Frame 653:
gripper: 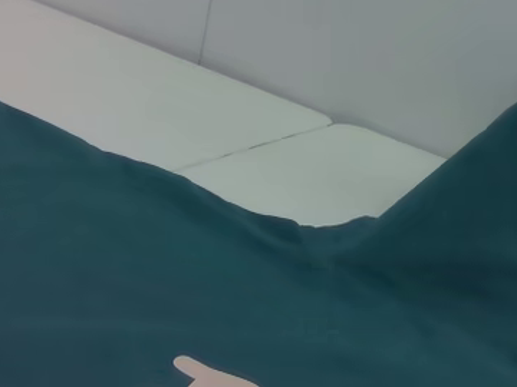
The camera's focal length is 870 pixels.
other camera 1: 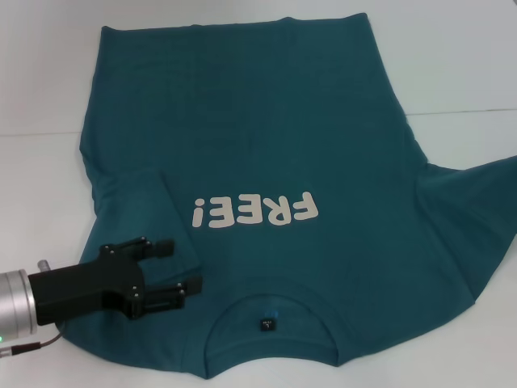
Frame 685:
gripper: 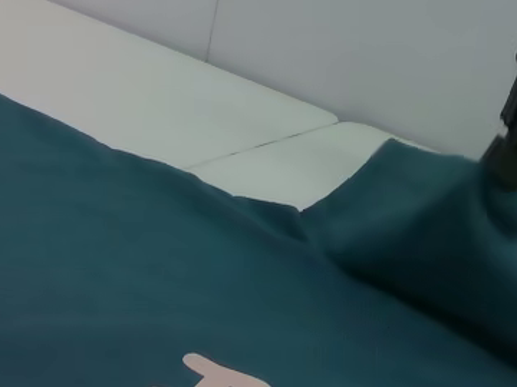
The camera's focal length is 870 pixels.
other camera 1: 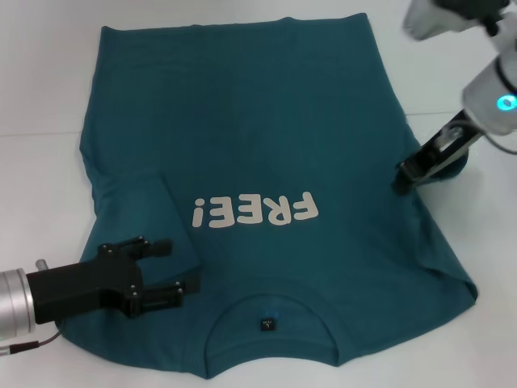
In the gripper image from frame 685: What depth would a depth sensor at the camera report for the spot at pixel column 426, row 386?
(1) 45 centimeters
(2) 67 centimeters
1

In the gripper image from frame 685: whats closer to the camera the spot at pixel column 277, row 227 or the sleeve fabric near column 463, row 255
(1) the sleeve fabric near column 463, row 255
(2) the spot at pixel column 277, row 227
1

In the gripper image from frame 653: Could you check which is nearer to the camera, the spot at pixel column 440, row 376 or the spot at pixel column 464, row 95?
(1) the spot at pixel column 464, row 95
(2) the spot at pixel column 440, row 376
2

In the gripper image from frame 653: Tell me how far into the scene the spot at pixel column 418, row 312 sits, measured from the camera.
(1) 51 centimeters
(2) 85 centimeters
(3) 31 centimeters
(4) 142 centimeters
1

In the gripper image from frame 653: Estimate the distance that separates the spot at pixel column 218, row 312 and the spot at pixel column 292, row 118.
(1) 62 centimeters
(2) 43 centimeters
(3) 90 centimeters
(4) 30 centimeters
2

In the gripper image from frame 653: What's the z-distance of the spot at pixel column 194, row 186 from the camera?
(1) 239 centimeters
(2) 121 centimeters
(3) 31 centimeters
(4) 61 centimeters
4

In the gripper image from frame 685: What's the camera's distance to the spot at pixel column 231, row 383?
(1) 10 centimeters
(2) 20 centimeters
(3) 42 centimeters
3

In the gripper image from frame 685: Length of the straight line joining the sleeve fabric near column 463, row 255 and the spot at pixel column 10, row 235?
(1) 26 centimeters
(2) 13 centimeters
1

